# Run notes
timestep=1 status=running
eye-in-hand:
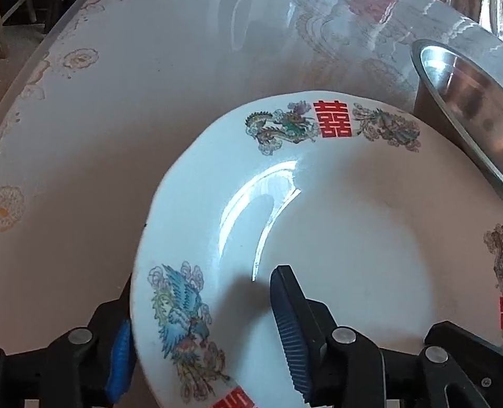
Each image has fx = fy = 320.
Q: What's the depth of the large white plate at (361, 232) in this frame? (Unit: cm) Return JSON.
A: {"value_cm": 15.3}
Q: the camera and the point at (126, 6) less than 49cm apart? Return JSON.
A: {"value": true}
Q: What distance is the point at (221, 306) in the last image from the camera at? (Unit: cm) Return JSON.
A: {"value_cm": 11.2}
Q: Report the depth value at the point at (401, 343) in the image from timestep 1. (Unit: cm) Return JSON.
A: {"value_cm": 13.2}
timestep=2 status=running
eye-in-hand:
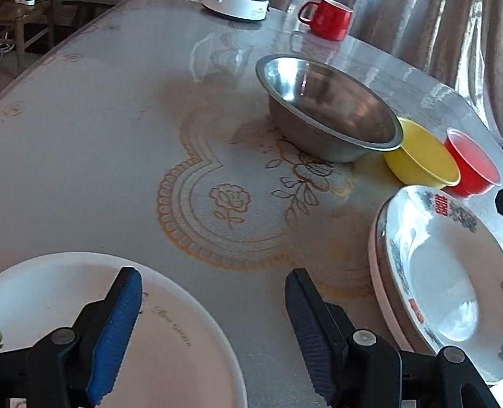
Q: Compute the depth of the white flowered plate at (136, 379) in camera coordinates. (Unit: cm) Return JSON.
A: {"value_cm": 14.3}
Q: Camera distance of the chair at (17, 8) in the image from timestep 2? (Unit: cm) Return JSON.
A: {"value_cm": 125.4}
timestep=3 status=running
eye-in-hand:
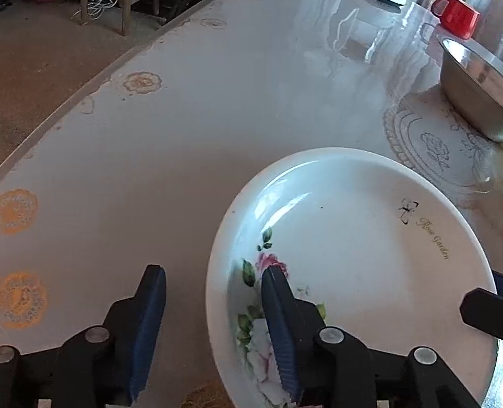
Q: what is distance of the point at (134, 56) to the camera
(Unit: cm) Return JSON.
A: {"value_cm": 21.3}
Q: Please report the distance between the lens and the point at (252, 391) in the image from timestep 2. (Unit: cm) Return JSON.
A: {"value_cm": 16.3}
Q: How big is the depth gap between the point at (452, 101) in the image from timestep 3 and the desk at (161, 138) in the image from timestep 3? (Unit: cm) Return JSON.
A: {"value_cm": 12.5}
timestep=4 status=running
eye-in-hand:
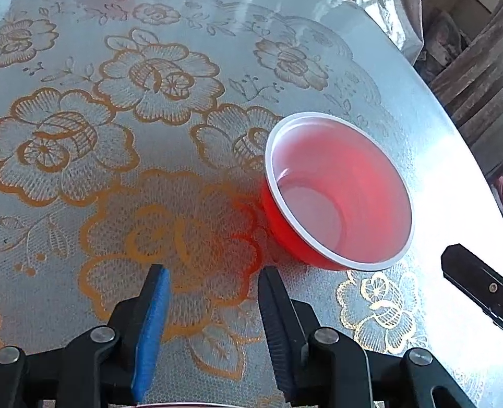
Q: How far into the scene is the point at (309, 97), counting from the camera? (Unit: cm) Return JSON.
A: {"value_cm": 31.7}
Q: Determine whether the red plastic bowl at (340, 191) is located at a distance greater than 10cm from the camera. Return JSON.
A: {"value": true}
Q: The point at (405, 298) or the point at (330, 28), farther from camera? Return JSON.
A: {"value": "point at (330, 28)"}
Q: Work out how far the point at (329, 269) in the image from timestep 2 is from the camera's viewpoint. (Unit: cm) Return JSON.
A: {"value_cm": 23.8}
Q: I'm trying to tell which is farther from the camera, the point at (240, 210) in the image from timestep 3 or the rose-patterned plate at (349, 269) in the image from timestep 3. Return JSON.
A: {"value": "rose-patterned plate at (349, 269) in the image from timestep 3"}
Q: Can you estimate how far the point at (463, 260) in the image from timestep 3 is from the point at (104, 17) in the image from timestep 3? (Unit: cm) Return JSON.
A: {"value_cm": 225.8}
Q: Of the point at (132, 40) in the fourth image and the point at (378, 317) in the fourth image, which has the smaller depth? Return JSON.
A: {"value": "point at (378, 317) in the fourth image"}
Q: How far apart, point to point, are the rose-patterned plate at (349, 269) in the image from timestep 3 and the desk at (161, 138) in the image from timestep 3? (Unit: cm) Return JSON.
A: {"value_cm": 12.2}
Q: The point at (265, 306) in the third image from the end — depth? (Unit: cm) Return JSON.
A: {"value_cm": 20.1}
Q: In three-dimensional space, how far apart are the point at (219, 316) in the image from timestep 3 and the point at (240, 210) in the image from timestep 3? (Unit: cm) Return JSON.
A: {"value_cm": 4.2}
